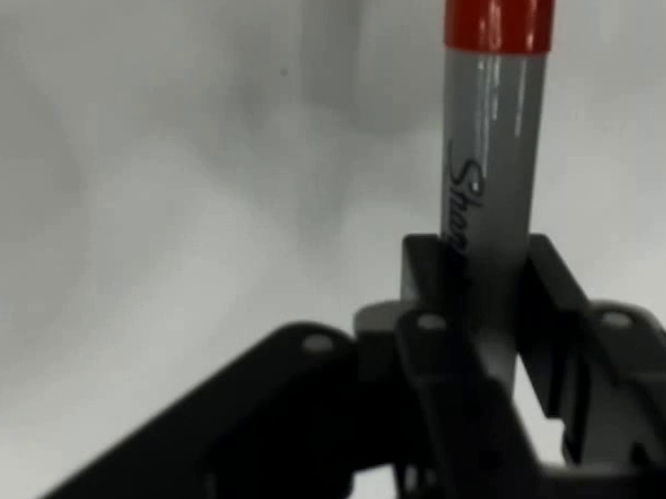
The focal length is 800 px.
distance from camera to pixel (189, 140)? Answer in millimetres. Just the number.

241

Distance of pixel (58, 240) from the lens? Answer in millimetres. Just the number.

257

How far is pixel (455, 84) from where the picture was taken? Answer in millimetres. Just the number.

145

What's the distance to pixel (110, 372) from the camera position? Answer in millimetres. Just the number.

284

Tell me how far into the scene pixel (619, 165) sits, measured from the camera. Answer in millimetres. Just the number.

247

I'm checking: pixel (111, 115) further than 140 millimeters from the camera?

yep

Say the depth of pixel (406, 66). Answer in millimetres. Just the number.

231

I need the actual distance from pixel (406, 66) to pixel (58, 240), not the on-screen one. Answer in millimetres. Just the number.

124

